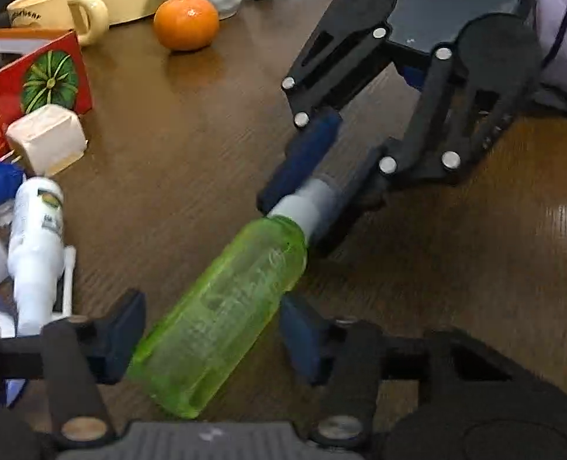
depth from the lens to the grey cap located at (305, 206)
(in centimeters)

19.3

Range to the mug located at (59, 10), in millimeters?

404

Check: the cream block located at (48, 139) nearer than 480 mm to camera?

yes

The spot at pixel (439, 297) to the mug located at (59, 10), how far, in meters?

0.479

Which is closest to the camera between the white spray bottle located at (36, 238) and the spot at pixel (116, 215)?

white spray bottle located at (36, 238)

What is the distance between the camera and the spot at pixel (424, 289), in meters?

0.191

